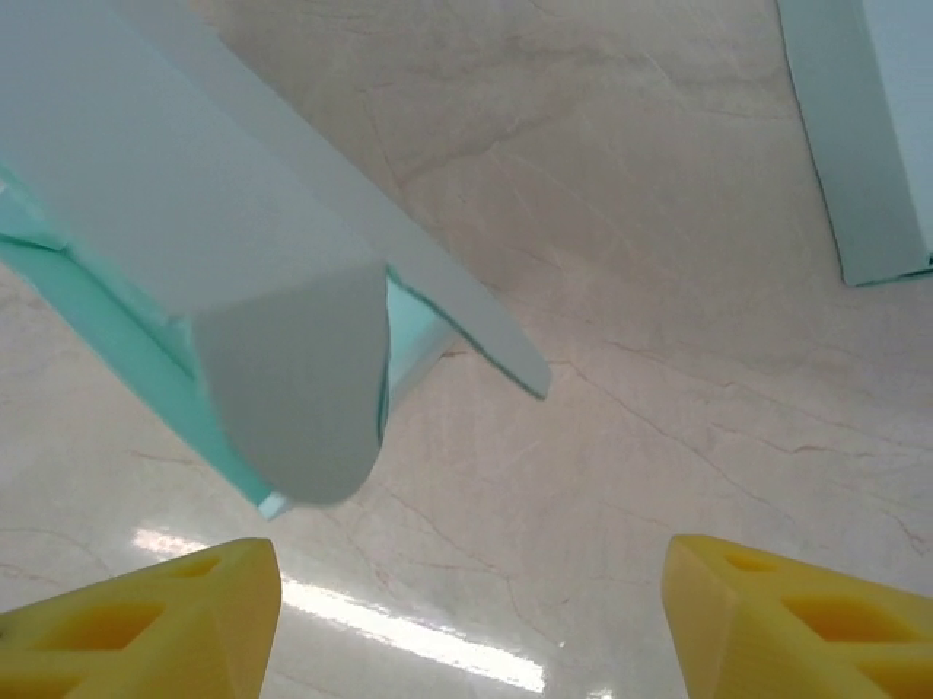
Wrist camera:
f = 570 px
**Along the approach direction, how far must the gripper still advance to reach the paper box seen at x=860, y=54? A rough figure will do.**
137 mm.

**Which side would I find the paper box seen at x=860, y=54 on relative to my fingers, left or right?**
Right.

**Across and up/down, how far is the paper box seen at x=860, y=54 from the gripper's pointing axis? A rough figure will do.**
Right: 125 mm / up: 78 mm.

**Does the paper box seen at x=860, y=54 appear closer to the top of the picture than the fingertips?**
Yes.

